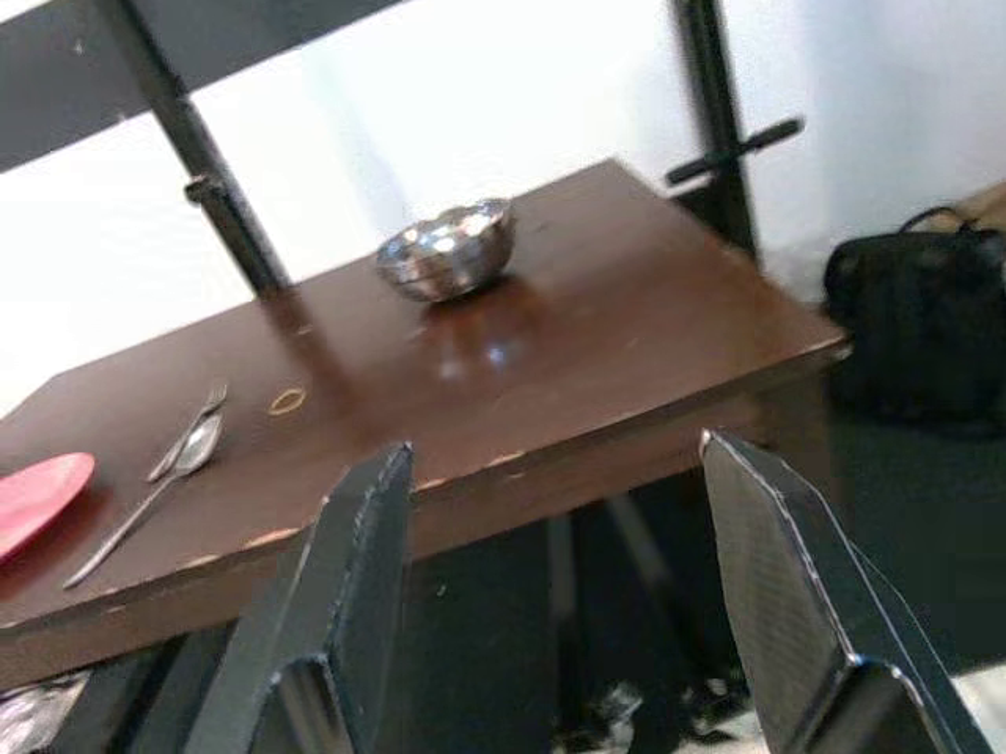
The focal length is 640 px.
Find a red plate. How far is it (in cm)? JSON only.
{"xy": [43, 487], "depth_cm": 57.7}
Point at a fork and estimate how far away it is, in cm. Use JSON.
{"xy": [217, 391], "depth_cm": 64.9}
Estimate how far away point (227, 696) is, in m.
0.064
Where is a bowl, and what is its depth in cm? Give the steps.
Location: (445, 258)
Edge pixels: (387, 281), (512, 228)
Size in pixels = sqrt((512 - 387)^2 + (281 - 228)^2) = 136 px
True size: about 13.1 cm
Distance from the camera = focal length * true size / size in pixels = 640 * 13.1 / 136 = 61.6 cm
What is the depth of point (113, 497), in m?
0.525
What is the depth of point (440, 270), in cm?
58.9
